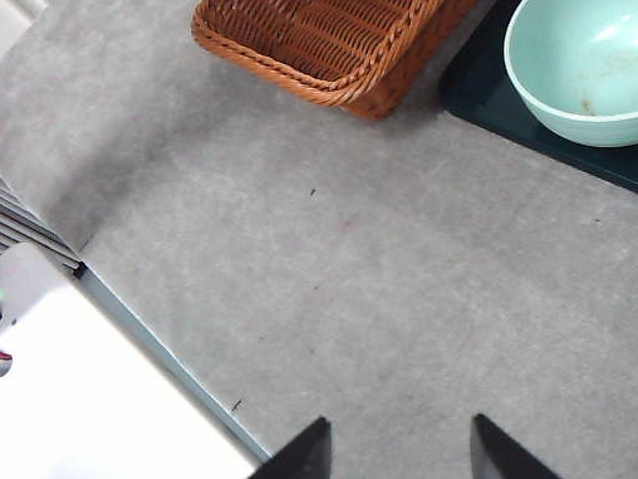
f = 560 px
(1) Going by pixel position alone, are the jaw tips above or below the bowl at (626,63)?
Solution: below
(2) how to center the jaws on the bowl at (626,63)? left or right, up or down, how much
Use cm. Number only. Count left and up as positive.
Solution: (-14.0, 8.0)
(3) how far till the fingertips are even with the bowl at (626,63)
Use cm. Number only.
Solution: 27.4
